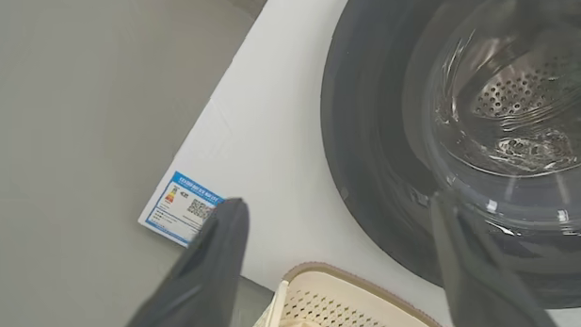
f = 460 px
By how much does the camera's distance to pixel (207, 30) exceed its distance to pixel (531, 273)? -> Roughly 51 centimeters.
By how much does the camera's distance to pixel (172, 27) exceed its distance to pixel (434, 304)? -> Roughly 35 centimeters.
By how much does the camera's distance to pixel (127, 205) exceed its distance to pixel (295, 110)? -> Roughly 18 centimeters.
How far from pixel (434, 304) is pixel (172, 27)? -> Roughly 72 centimeters.
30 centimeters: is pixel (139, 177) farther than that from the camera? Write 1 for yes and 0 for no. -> 1
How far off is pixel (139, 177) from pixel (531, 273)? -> Roughly 53 centimeters.
